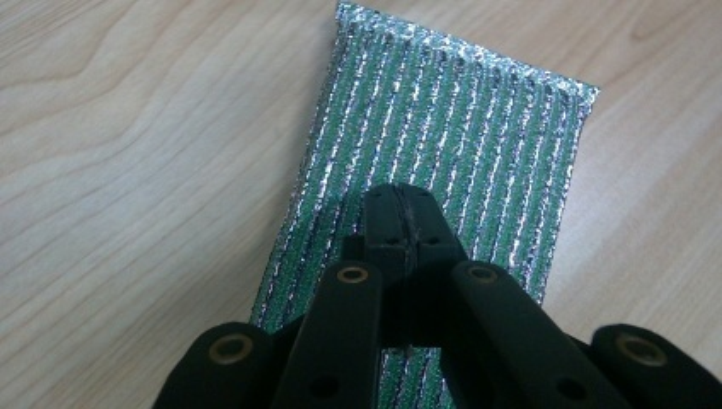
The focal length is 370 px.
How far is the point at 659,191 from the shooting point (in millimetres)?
141

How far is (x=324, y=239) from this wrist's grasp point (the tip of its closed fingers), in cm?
2.5

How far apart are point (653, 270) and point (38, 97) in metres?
0.221

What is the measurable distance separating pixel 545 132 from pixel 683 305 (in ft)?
0.301

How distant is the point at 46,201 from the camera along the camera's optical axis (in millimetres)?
114

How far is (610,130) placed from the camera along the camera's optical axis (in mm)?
142

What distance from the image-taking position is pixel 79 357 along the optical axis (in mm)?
110

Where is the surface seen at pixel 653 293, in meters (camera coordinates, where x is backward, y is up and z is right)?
(-0.135, -0.033, 0.108)

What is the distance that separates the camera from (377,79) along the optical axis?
0.343ft

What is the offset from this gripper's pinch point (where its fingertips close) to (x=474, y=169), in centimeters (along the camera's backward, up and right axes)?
(0.8, 1.7, 2.3)

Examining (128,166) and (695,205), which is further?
(695,205)

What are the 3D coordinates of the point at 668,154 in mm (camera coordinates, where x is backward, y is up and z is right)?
(-144, 20, 120)

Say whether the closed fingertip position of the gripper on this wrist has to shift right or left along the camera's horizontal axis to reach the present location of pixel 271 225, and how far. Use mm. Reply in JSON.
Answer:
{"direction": "left", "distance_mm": 39}

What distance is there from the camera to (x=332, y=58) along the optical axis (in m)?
0.108

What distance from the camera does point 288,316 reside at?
95 mm

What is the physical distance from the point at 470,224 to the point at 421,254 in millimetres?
31

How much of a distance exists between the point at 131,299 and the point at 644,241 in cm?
17.9

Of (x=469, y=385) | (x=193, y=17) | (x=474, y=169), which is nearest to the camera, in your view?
(x=469, y=385)

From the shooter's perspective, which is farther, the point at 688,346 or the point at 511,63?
the point at 688,346

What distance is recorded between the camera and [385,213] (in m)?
0.090

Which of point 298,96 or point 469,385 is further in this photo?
point 298,96

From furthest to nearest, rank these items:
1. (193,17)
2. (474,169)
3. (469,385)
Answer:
(193,17) > (474,169) > (469,385)

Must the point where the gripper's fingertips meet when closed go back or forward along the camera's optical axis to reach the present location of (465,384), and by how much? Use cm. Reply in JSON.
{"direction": "back", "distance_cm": 4.3}

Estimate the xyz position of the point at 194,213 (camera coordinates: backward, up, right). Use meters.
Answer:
(-0.119, -0.003, -0.053)

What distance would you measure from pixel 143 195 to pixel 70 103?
0.125ft

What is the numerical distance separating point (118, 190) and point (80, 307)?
1.46 inches

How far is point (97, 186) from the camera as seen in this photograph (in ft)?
0.380
